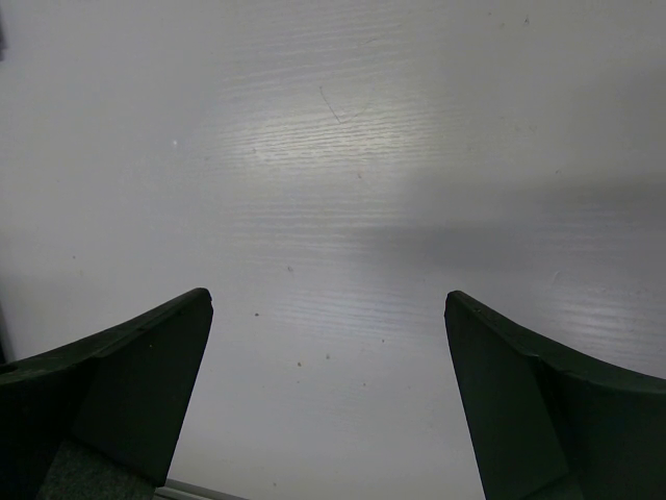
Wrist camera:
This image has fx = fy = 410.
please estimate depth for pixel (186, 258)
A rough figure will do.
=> 28cm
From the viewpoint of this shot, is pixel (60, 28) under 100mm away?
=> Nope
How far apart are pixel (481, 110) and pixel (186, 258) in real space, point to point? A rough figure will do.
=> 21cm
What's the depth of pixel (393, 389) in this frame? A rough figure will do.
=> 25cm
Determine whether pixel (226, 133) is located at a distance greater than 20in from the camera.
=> Nope
